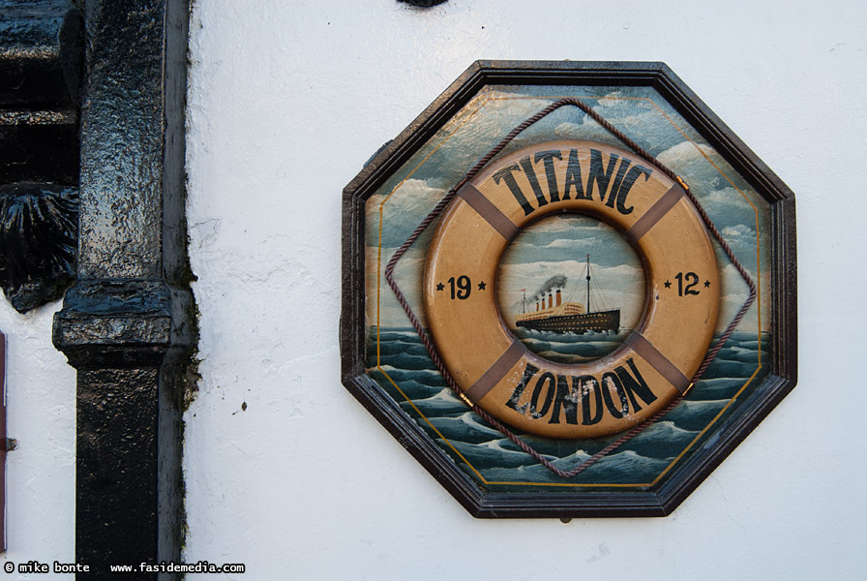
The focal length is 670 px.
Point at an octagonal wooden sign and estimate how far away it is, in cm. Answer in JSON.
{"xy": [569, 290], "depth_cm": 88.1}
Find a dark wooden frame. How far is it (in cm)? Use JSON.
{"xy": [778, 290], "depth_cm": 88.6}
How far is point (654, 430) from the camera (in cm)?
88.2
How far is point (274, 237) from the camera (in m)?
0.891
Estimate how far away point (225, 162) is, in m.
0.894
